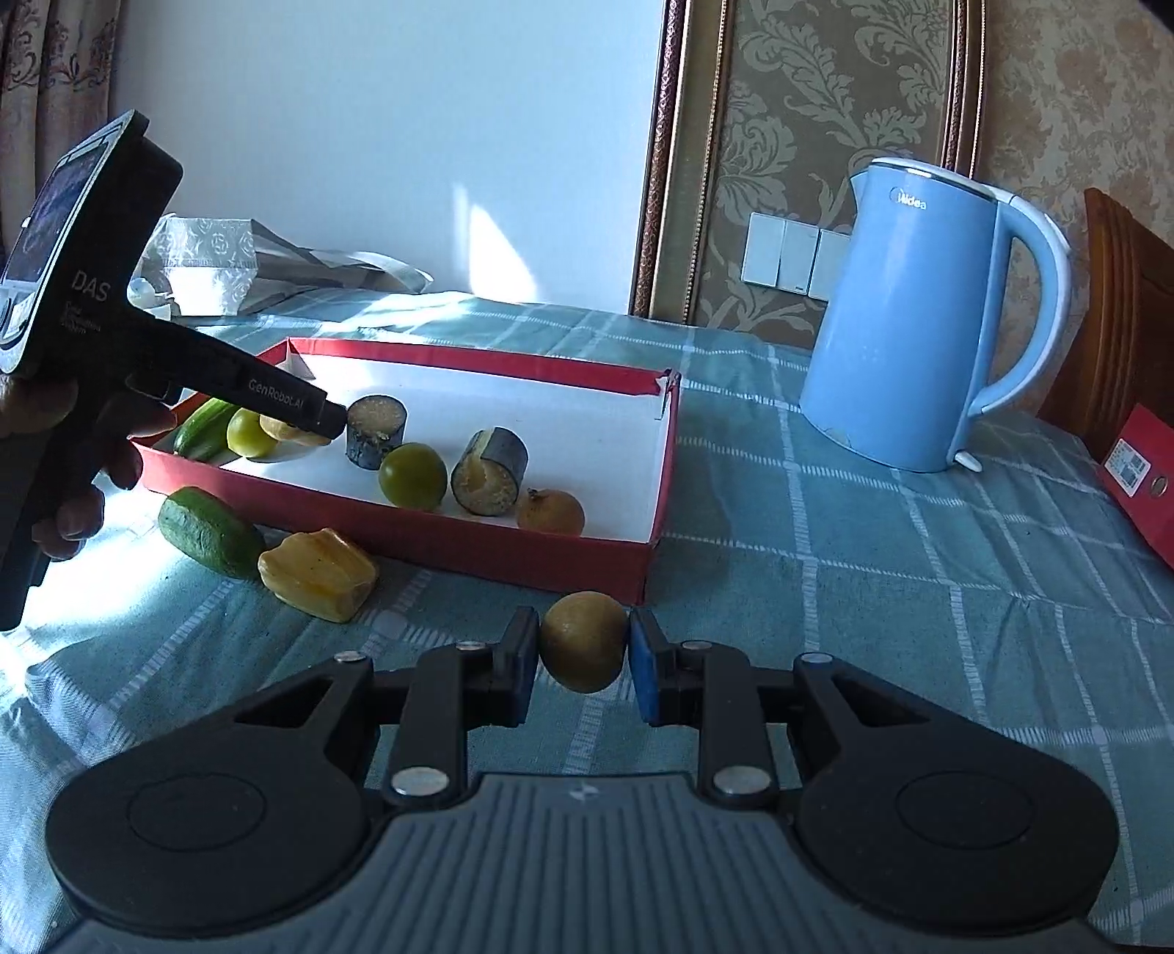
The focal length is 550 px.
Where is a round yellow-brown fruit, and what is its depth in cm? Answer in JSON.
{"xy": [582, 641], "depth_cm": 12.8}
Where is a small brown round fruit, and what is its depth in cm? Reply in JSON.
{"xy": [551, 511], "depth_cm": 24.6}
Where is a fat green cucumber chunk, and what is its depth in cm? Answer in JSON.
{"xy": [209, 531], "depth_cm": 20.9}
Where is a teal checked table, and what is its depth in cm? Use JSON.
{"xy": [843, 587], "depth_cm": 25.6}
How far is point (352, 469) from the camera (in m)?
0.302
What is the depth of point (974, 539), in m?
0.301
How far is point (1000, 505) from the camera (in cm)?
34.3
